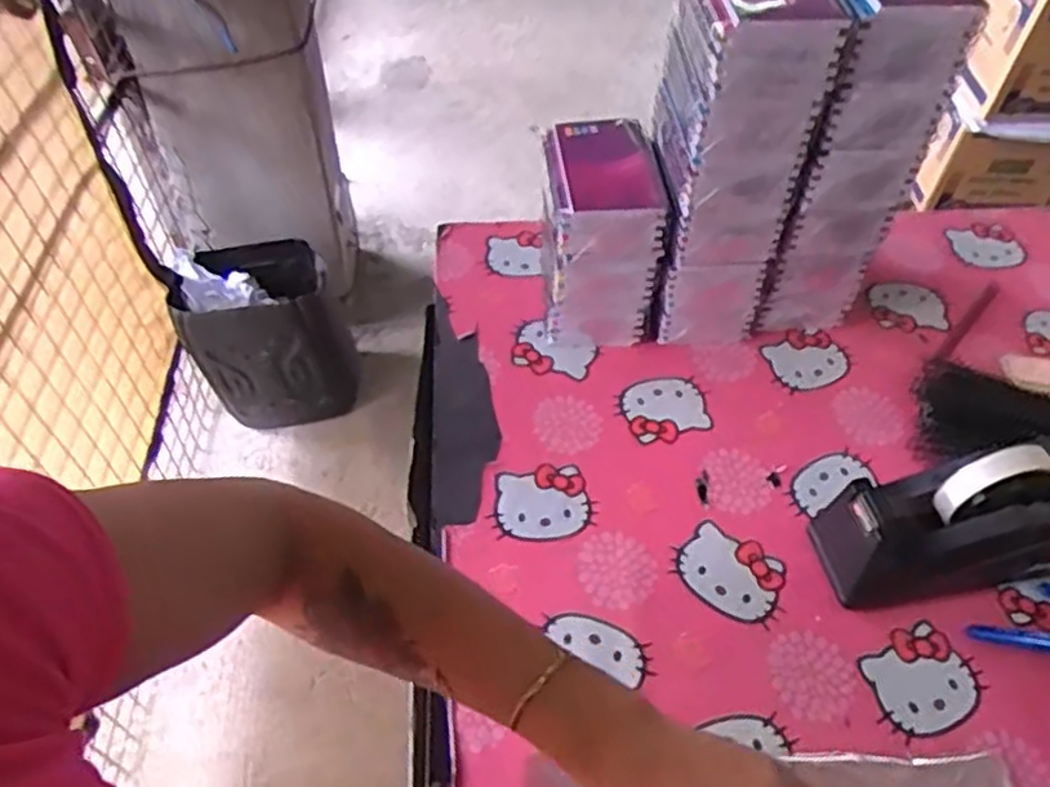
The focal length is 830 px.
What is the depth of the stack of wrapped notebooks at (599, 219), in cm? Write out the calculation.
Edge pixels: (606, 119), (606, 346)
Actual size ~ 21.3 cm
Apparent size = 346 - 119 = 227 px
Depth = focal length * actual size / apparent size = 830 * 21.3 / 227 = 77.9 cm
